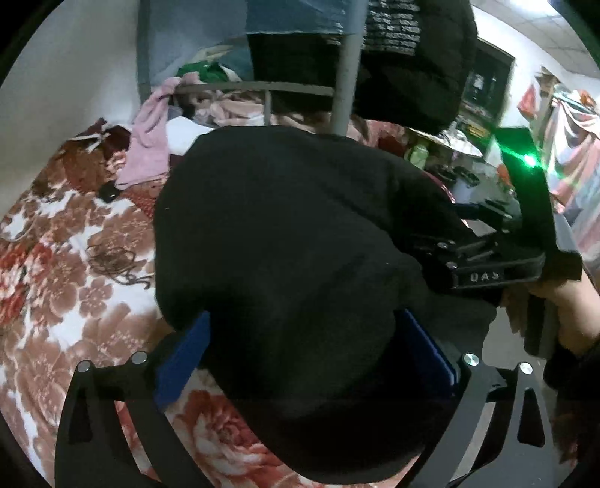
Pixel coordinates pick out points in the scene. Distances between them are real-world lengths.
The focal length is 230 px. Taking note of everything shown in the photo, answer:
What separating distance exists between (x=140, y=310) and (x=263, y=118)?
0.584m

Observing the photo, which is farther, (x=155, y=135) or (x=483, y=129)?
(x=483, y=129)

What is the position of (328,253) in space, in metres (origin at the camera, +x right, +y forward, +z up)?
(0.012, 0.120, -0.002)

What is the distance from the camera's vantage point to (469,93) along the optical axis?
2672 mm

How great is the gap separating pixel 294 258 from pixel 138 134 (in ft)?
2.450

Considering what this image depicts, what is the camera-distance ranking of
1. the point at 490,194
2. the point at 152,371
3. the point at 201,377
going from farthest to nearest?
the point at 490,194
the point at 201,377
the point at 152,371

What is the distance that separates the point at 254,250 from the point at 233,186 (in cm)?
5.5

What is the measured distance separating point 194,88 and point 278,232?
2.621 ft

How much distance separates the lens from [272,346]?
0.096 meters

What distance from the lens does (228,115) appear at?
571 millimetres

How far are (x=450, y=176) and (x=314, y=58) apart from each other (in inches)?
65.38

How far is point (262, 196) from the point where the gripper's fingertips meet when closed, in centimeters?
7.4

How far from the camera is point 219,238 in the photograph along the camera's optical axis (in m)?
0.129

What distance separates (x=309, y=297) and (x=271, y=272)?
0.076 ft

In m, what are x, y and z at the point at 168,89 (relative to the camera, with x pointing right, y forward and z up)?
(-0.471, 0.549, 0.553)

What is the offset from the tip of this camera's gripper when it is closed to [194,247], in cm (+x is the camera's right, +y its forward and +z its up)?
(-6.8, 0.2, 3.6)

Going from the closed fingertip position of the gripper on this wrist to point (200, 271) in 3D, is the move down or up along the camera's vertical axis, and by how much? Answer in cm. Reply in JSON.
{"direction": "up", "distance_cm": 2.3}

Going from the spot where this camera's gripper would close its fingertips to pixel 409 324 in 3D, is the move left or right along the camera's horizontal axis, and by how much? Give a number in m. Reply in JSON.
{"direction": "right", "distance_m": 0.048}

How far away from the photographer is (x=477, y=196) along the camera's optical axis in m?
1.791

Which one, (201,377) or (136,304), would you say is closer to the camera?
(201,377)

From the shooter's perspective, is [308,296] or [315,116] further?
[315,116]

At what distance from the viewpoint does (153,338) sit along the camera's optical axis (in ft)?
0.807

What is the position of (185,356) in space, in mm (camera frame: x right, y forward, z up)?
(-50, 81, -45)

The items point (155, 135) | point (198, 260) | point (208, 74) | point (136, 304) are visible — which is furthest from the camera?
point (208, 74)

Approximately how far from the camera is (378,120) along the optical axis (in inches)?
24.90

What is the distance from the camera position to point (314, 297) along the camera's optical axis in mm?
106

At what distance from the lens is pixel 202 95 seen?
60.7cm
